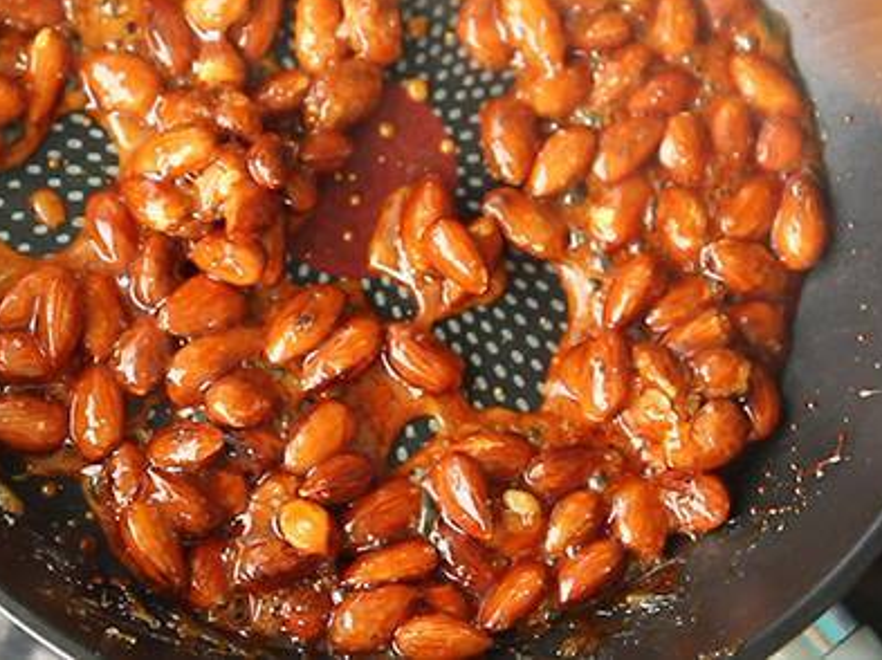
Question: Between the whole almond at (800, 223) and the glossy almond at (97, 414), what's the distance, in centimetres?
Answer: 18.1 cm

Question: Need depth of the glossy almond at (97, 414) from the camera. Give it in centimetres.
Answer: Roughly 60.1 cm.

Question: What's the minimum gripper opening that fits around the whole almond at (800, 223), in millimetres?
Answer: My estimate is 13 mm.

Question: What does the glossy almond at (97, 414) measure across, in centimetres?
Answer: The glossy almond at (97, 414): about 1.3 cm.

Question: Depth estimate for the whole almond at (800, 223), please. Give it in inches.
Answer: 24.8 in from the camera.

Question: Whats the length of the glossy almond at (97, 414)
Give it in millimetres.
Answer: Around 22 mm, longest side.

